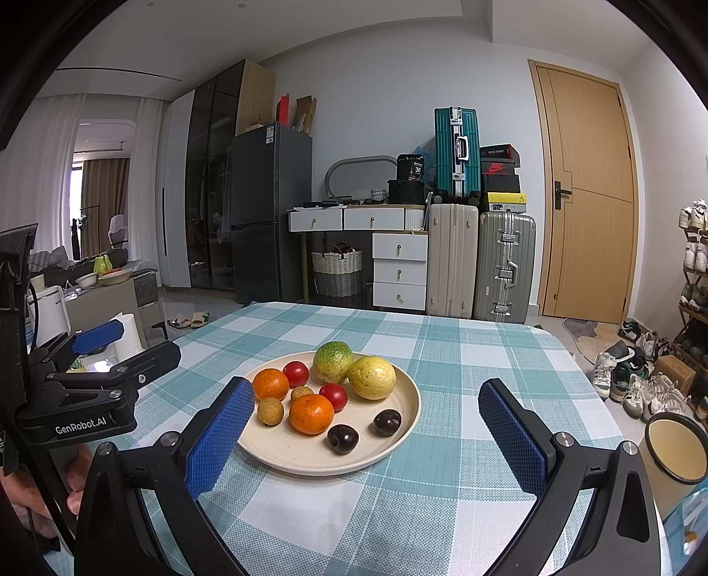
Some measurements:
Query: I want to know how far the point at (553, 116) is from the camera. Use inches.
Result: roughly 53.2 in
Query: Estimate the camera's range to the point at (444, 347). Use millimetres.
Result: roughly 421 mm
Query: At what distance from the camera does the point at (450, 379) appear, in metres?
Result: roughly 0.332 m
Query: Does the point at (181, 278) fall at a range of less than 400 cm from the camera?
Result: yes
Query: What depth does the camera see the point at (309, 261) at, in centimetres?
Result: roughly 205.5 cm
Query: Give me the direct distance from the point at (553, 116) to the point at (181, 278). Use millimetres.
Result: roughly 3909 mm
